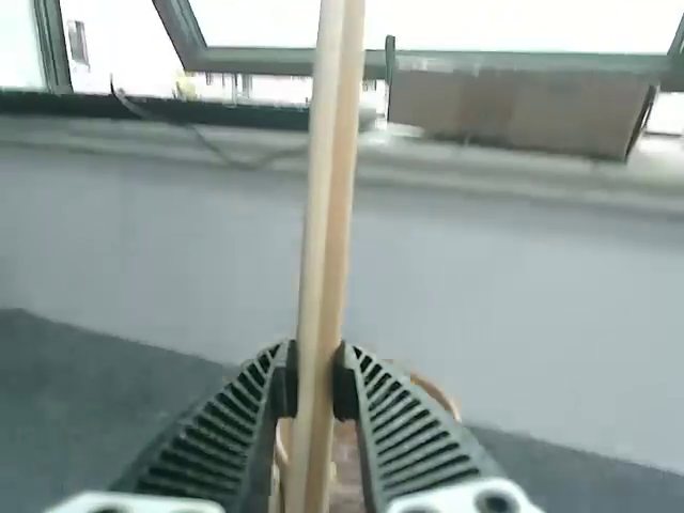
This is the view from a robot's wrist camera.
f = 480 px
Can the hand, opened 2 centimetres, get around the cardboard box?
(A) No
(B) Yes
(A) No
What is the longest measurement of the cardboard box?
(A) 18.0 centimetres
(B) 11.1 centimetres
(A) 18.0 centimetres
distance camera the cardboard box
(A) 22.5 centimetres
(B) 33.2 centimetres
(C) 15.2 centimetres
(B) 33.2 centimetres
